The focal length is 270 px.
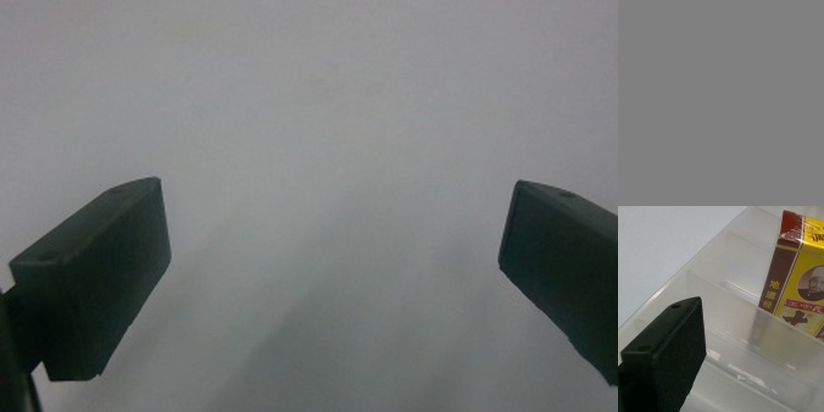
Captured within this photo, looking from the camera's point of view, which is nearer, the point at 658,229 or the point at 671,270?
the point at 671,270

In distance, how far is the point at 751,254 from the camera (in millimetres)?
242

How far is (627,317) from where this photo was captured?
24.3 centimetres

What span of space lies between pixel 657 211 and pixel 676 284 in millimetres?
162

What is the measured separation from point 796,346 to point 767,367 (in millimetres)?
43

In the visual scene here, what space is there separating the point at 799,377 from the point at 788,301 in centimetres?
7.1

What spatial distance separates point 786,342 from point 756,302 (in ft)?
0.253

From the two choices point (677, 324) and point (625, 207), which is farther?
point (625, 207)

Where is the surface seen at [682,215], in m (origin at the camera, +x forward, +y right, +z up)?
(0.318, -0.044, 0.110)

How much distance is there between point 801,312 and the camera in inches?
7.57

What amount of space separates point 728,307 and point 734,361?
0.051 meters

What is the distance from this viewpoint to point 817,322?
0.197 meters

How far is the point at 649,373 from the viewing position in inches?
2.69

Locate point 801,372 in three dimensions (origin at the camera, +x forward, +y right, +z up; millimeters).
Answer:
(211, 65, -52)

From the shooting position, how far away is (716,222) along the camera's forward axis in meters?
0.318

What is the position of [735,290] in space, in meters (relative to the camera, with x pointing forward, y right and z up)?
(0.270, 0.015, 0.018)

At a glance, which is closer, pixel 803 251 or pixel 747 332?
pixel 803 251

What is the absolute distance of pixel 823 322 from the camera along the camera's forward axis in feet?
0.639

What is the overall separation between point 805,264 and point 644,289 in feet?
0.516

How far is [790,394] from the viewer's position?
0.695 feet

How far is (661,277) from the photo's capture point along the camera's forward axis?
268 mm

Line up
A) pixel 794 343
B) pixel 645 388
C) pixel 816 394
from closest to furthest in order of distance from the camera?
1. pixel 645 388
2. pixel 794 343
3. pixel 816 394

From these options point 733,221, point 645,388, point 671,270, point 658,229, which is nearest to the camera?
point 645,388
